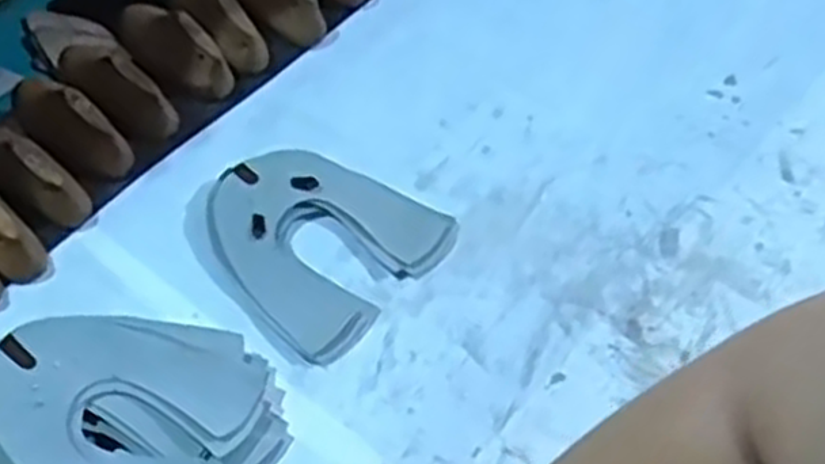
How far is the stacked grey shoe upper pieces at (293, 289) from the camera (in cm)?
77.5
